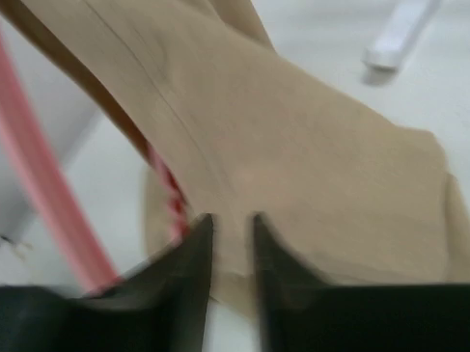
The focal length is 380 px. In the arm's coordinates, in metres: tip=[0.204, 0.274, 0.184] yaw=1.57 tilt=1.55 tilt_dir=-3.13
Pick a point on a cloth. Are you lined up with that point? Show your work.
Cloth: pixel (149, 20)
Spot straight below the gripper: (372, 329)
Gap right in the image ≈ -0.005 m
Gap up in the image ≈ 0.069 m
Image right, in the arm's axes = (cos(yaw), sin(yaw)) = (cos(1.57), sin(1.57)) = (0.001, 1.000)
Image up, in the arm's axes = (-sin(yaw), cos(yaw)) = (-1.000, 0.001)
Move = gap right × image right + gap up × image up = -0.005 × (0.001, 1.000) + 0.069 × (-1.000, 0.001) = (-0.069, -0.005) m
New position = tip + move = (0.204, 0.274) + (-0.069, -0.005) = (0.135, 0.269) m
Length of the move = √((-0.069)² + (-0.005)²) = 0.069 m
Lined up (within 0.02 m)? 0.069 ≥ 0.02, so no
